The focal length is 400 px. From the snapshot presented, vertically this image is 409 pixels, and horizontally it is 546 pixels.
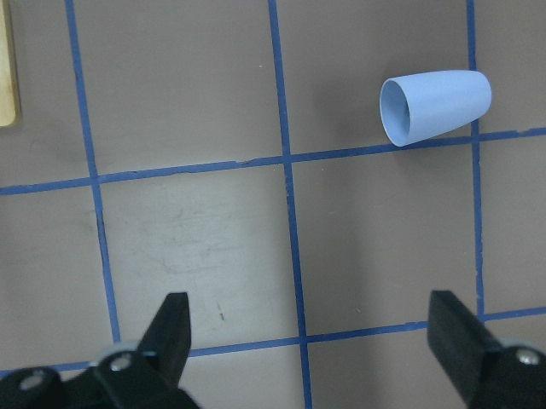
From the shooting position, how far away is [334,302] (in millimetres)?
515

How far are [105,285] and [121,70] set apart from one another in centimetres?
26.3

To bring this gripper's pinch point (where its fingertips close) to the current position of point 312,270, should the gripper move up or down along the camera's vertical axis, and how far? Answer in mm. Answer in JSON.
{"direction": "down", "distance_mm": 48}

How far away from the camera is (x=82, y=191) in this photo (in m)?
0.485

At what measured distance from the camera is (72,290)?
49.8 cm

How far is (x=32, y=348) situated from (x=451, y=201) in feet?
1.846

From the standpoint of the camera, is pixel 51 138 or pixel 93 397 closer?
pixel 93 397

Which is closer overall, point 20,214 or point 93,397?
point 93,397

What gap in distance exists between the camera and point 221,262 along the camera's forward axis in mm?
503

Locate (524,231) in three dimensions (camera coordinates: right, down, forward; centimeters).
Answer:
(31.6, 3.7, 51.6)

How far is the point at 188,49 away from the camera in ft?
1.545

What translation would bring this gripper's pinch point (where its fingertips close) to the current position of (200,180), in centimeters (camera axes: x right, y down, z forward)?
(-10.8, -6.6, 33.0)

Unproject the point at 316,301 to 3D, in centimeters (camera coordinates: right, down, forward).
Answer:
(4.6, 12.7, 51.4)

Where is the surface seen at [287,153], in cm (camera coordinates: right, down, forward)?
(1.0, -6.0, 49.0)

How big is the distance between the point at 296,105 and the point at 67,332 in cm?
40.4

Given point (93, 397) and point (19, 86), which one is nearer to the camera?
point (93, 397)

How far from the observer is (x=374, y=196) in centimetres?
50.1

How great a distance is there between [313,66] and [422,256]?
27.6 centimetres

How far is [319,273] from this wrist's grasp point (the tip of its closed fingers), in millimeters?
357

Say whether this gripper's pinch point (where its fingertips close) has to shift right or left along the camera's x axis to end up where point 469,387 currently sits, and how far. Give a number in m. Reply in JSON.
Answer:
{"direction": "right", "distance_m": 0.041}

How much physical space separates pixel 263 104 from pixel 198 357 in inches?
13.06

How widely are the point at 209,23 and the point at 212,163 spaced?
6.44 inches

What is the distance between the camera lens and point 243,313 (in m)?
0.511

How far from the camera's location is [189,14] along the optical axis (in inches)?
18.37

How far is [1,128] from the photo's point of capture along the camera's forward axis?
1.548 feet
